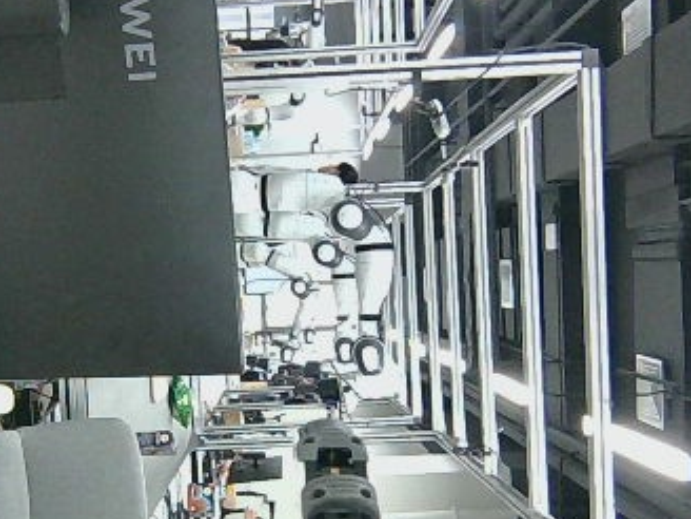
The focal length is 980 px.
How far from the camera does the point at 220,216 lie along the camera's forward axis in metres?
0.665

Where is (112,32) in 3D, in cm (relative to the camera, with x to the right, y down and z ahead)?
(-14.6, -14.2, 61.7)

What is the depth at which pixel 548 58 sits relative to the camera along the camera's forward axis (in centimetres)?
220.1

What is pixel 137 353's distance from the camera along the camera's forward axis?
693mm

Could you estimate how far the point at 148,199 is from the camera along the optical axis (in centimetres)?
65.4

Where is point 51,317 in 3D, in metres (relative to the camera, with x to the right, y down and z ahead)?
(-0.209, 0.041, 0.680)

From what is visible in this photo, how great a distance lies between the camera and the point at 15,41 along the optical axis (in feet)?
2.014

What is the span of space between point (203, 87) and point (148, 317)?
16.5cm

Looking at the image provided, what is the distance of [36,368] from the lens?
2.281ft

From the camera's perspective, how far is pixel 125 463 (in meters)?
1.471

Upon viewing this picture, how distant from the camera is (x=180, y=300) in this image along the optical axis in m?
0.679

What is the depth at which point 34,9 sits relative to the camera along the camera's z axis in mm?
547

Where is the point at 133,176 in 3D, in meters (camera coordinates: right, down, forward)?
(-0.141, -0.056, 0.649)
